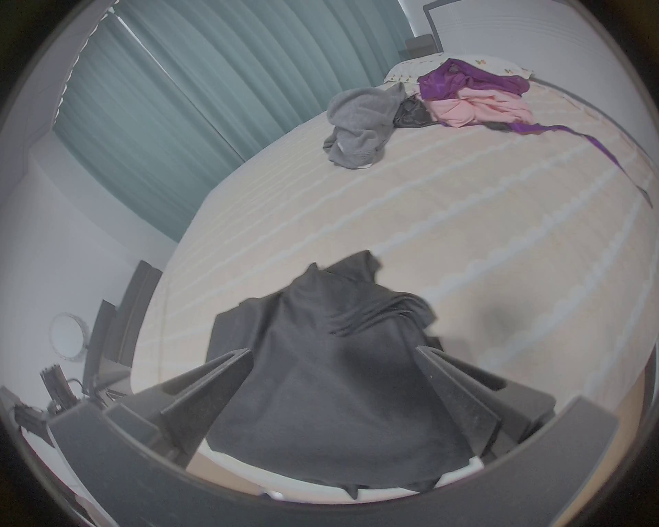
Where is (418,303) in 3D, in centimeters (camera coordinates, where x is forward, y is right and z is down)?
(14.2, 7.7, 3.5)

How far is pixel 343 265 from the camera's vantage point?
0.192 metres

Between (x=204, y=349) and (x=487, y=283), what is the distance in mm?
418

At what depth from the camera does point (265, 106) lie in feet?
3.340

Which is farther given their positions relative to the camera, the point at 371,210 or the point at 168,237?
the point at 168,237

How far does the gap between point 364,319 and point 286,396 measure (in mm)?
107

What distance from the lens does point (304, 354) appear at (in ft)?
0.539

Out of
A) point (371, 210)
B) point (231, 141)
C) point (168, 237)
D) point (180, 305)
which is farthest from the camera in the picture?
point (168, 237)

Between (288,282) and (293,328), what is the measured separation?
79 millimetres

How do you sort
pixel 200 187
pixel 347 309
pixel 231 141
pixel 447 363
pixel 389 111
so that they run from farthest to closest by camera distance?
pixel 200 187, pixel 231 141, pixel 389 111, pixel 347 309, pixel 447 363

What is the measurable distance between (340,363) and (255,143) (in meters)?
1.669

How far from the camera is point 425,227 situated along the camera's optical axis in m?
0.189

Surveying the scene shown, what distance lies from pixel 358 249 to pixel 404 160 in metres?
0.194

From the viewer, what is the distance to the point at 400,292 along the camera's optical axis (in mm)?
153

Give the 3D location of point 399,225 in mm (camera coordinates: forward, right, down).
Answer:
(208, 85, -46)

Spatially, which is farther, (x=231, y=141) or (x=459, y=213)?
(x=231, y=141)

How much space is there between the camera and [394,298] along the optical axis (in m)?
0.147

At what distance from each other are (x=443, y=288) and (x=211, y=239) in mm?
631

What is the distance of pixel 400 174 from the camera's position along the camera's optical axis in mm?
256

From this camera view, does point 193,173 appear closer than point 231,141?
No

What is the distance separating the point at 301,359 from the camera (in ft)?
0.534

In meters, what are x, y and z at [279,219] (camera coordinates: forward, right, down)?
(0.355, -0.104, -0.091)

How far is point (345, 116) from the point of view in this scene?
0.295 m
